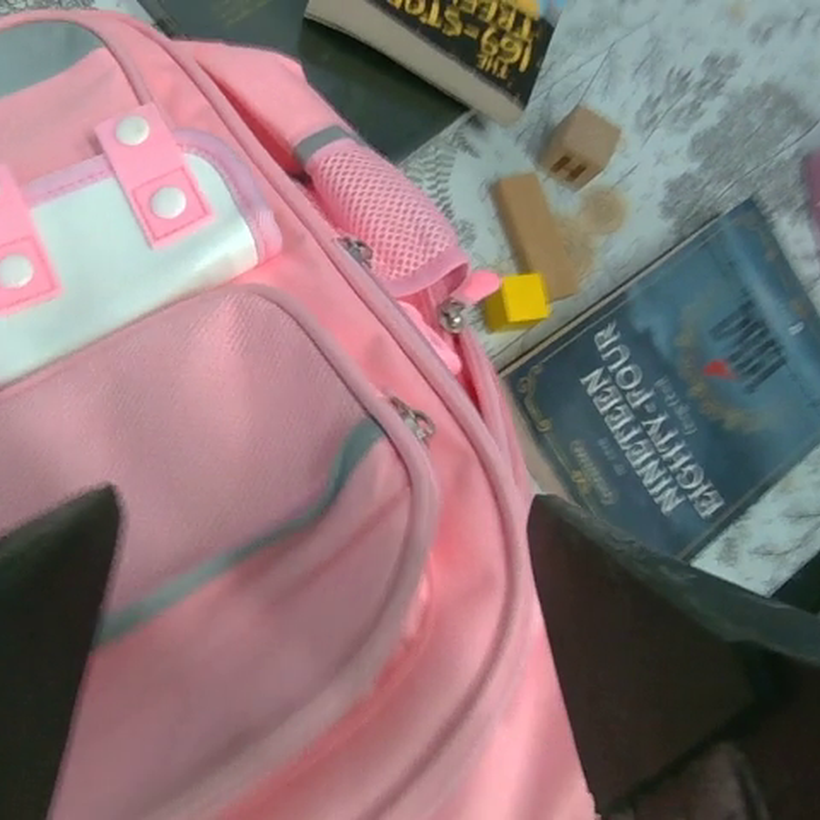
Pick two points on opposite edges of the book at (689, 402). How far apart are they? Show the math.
True span ≈ 14.5 cm
Opposite edges: (612, 294), (756, 497)
Span in the image = sqrt((756 - 612)^2 + (497 - 294)^2) = 249 px
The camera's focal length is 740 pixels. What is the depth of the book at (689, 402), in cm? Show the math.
Depth = focal length * true span / span in the image = 740 * 14.5 / 249 = 43.1 cm
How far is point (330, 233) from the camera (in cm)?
27.5
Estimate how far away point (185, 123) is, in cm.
28.7
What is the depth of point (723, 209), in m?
0.462
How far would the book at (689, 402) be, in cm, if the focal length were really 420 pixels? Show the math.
Depth = focal length * true span / span in the image = 420 * 14.5 / 249 = 24.5 cm
